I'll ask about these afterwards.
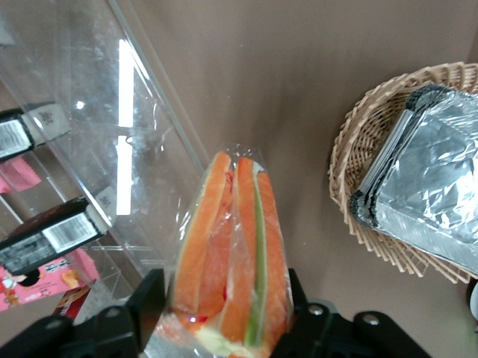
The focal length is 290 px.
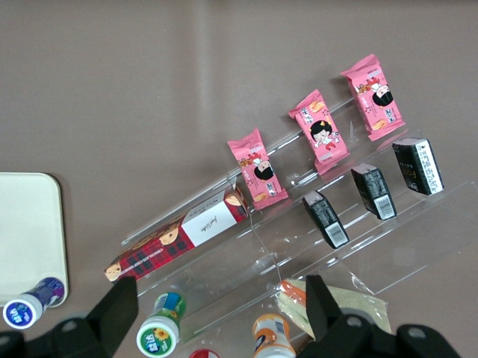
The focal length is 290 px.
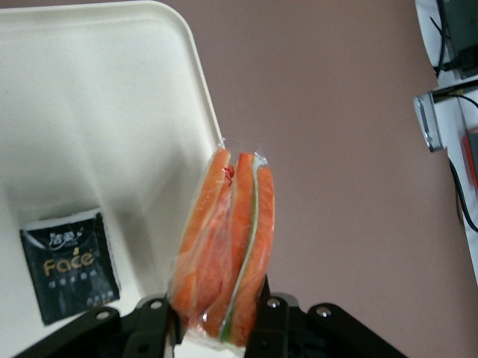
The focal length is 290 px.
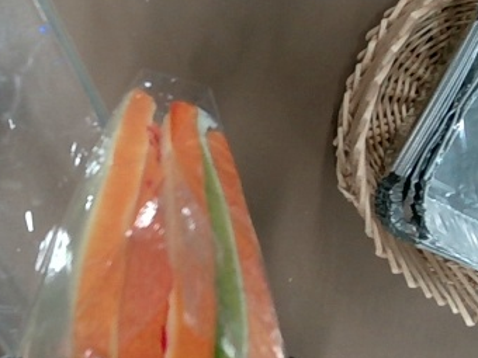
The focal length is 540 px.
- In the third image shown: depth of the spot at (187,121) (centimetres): 27.3
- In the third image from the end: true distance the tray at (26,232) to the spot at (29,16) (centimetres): 38.8
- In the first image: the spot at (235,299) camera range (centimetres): 11.7
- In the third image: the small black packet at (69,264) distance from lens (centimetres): 21.0
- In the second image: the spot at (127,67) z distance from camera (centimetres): 50.0
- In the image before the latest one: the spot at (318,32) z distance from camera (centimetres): 33.1
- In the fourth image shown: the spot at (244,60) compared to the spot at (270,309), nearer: spot at (270,309)
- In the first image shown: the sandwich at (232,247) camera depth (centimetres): 13.4
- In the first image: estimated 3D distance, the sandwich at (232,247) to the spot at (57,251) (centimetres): 15.0
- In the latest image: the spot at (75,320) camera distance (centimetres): 11.1
